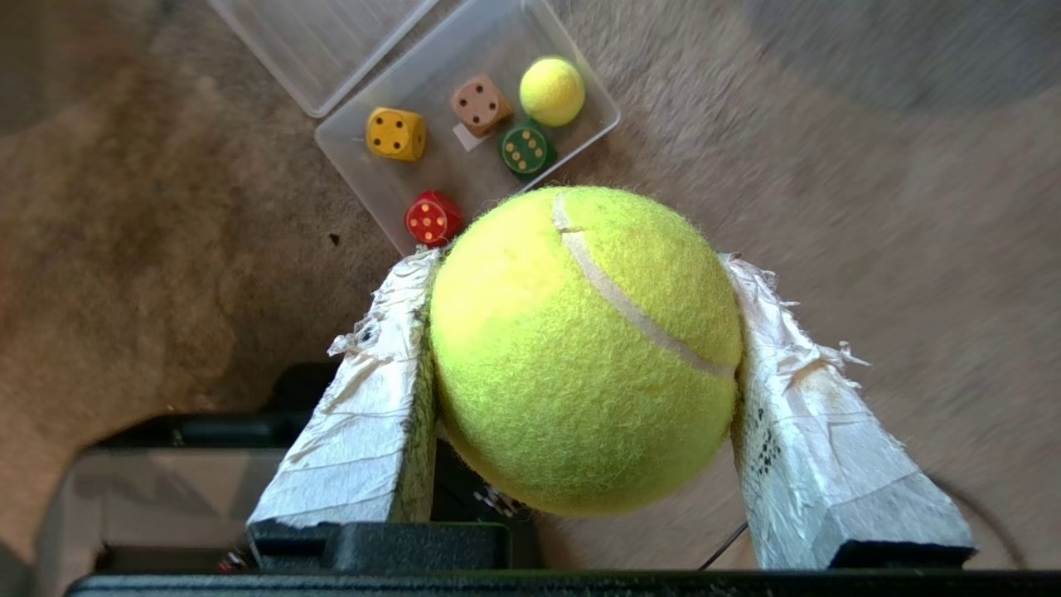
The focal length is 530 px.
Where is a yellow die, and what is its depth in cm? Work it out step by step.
Pixel: (395, 138)
Edge pixels: (392, 157), (400, 110)
Size in pixels = √((400 − 392)² + (157 − 110)²) = 48 px
Physical size ≈ 5.0 cm
Distance = focal length × physical size ÷ size in pixels = 530 × 5.0 ÷ 48 = 55.2 cm
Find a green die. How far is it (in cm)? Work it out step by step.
Pixel: (528, 154)
Edge pixels: (511, 129), (541, 172)
Size in pixels = √((541 − 511)² + (172 − 129)²) = 52 px
Physical size ≈ 5.5 cm
Distance = focal length × physical size ÷ size in pixels = 530 × 5.5 ÷ 52 = 56.1 cm
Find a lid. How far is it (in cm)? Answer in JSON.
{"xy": [318, 40], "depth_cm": 60.4}
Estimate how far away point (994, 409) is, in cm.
62.8
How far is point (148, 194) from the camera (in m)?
0.671
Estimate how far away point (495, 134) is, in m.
0.601
